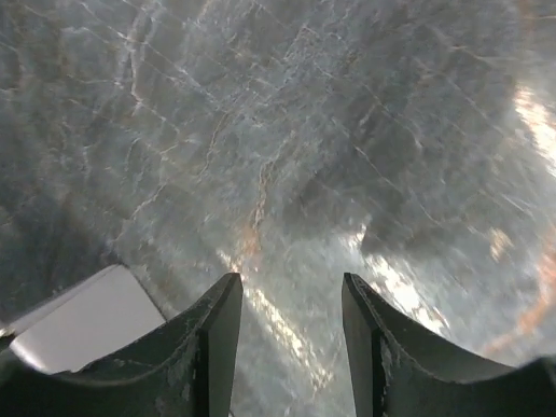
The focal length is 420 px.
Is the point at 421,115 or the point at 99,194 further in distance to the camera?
the point at 99,194

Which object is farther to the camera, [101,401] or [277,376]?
[277,376]

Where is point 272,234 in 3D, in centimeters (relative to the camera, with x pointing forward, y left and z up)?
(17.3, 0.2, -1.1)

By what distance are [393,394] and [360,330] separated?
3.5cm

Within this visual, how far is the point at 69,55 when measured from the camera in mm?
178

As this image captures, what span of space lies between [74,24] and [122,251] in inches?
3.99

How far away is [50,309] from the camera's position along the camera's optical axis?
18.2 cm

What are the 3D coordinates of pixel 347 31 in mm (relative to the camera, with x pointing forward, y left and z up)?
(134, -22, 56)

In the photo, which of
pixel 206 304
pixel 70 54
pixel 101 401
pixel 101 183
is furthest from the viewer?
pixel 101 183

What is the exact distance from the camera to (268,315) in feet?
0.622

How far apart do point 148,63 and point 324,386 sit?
0.522 ft

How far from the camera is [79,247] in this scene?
0.220 metres

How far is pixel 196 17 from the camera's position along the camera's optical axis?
15.1cm

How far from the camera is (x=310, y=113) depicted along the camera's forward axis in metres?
0.148

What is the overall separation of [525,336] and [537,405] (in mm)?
135

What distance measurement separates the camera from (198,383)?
0.083 meters

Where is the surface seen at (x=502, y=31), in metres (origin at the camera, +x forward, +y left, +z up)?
(0.118, -0.064, 0.050)

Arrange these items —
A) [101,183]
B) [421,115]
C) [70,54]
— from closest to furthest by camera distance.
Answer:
[421,115]
[70,54]
[101,183]

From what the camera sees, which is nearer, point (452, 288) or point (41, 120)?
point (452, 288)

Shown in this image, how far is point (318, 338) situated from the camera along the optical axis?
0.184m

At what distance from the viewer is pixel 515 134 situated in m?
0.126

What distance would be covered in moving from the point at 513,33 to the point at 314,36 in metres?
0.059

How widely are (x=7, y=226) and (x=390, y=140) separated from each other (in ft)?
0.696
